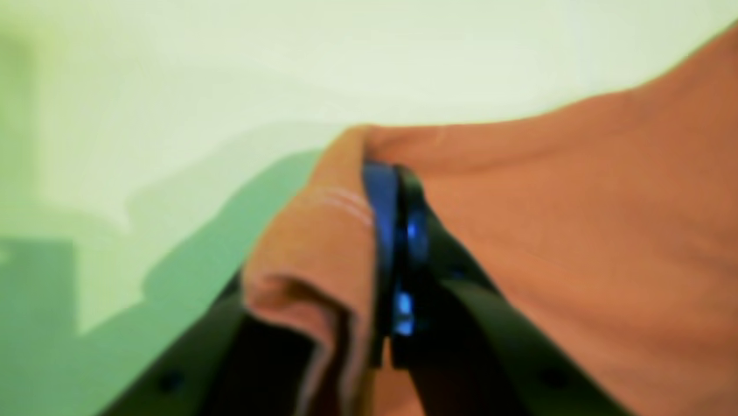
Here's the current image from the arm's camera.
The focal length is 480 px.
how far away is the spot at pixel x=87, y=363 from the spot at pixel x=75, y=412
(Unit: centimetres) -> Straight line: 1.0 cm.
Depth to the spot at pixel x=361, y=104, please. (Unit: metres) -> Approximately 0.145 m.
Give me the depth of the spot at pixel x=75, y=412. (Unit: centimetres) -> The spot at pixel x=75, y=412 sits about 10.0 cm away.
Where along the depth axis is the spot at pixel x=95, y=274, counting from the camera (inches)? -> Somewhere near 4.1 in.
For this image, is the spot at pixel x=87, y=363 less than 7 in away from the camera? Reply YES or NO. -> YES.
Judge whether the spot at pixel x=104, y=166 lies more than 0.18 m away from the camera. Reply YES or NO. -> NO.
